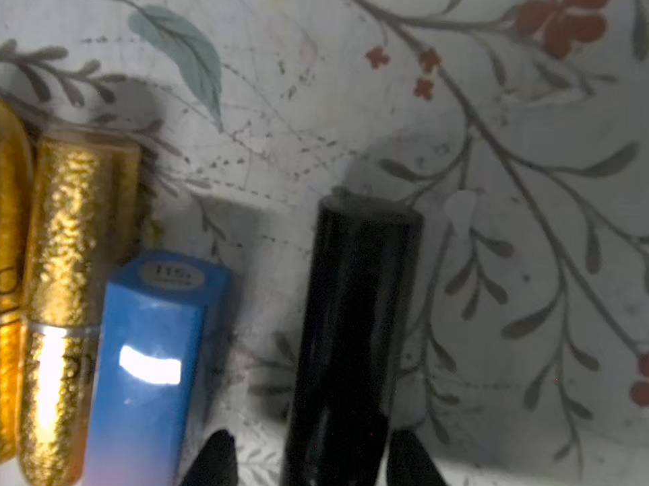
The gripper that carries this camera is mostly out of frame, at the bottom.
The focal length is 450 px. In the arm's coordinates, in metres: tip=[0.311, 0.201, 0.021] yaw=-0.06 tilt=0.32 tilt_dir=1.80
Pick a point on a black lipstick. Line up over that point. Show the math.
Black lipstick: at (342, 351)
Going straight down, the gripper lands at: (321, 458)
Gap right in the picture ≈ 0.004 m
Gap up in the picture ≈ 0.027 m
Picture right, in the arm's axes = (cos(yaw), sin(yaw)) = (cos(-0.06), sin(-0.06)) = (0.998, -0.060)
Picture up, in the arm's axes = (-sin(yaw), cos(yaw)) = (0.060, 0.998)
Move = gap right · picture right + gap up · picture up = 0.004 · (0.998, -0.060) + 0.027 · (0.060, 0.998) = (0.006, 0.027) m
Goal = tip + move = (0.311, 0.201) + (0.006, 0.027) = (0.317, 0.228) m
Length of the move = √(0.006² + 0.027²) = 0.028 m
Lined up before moving (within 0.02 m)? 0.028 ≥ 0.02, so no
